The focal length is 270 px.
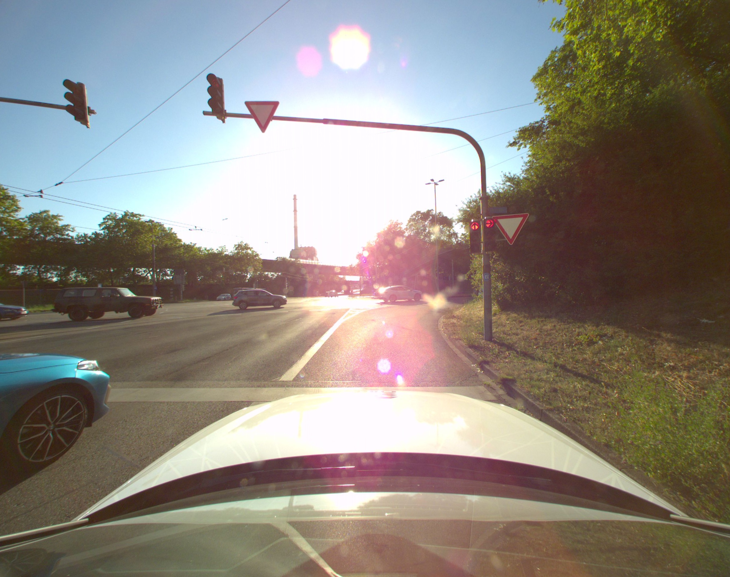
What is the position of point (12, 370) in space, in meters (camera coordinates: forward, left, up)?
(2.26, 2.96, -0.68)

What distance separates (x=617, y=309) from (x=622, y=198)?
2560mm

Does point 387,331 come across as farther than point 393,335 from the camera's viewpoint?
Yes

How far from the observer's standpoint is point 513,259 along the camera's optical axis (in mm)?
9344

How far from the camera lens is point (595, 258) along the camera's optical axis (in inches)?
304

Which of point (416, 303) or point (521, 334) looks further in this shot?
point (416, 303)

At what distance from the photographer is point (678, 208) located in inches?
252

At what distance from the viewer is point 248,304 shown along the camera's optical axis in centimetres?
2237

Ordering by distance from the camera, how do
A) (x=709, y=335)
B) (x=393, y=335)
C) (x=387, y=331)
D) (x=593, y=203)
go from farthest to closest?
(x=387, y=331)
(x=393, y=335)
(x=593, y=203)
(x=709, y=335)

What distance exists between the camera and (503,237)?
687cm

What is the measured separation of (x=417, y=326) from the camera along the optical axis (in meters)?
10.8

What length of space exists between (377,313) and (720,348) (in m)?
13.2

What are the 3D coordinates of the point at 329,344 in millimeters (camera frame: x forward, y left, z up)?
(7438, 1109, -1534)

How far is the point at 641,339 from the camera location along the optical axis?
4.76m

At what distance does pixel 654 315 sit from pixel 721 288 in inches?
49.4

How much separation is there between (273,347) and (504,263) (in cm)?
809

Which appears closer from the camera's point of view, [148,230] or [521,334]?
[521,334]

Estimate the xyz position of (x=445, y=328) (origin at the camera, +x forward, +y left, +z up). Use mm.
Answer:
(9339, -2586, -1403)

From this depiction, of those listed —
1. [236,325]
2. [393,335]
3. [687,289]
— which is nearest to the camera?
[687,289]

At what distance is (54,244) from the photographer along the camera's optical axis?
50847 mm

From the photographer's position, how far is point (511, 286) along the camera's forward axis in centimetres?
1048

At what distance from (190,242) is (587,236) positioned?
7532 centimetres

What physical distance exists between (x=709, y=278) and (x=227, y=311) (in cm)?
2378
